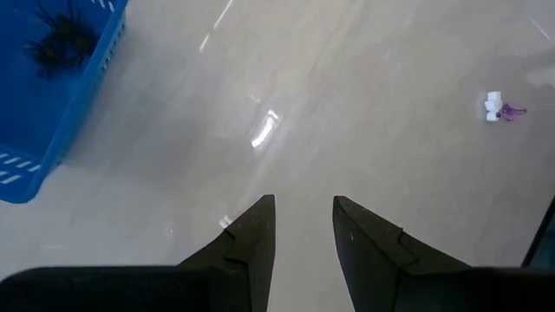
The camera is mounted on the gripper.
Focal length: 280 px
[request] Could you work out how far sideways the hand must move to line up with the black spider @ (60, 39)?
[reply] 173 mm left
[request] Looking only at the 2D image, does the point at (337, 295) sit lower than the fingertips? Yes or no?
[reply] yes
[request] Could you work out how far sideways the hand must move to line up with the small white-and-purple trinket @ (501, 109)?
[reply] 264 mm right
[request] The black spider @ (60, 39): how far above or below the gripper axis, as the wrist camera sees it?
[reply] 68 mm up
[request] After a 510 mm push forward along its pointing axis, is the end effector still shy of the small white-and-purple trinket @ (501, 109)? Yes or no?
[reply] no
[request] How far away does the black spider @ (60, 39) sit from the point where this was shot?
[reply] roughly 205 mm
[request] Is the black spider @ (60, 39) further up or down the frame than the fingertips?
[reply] up
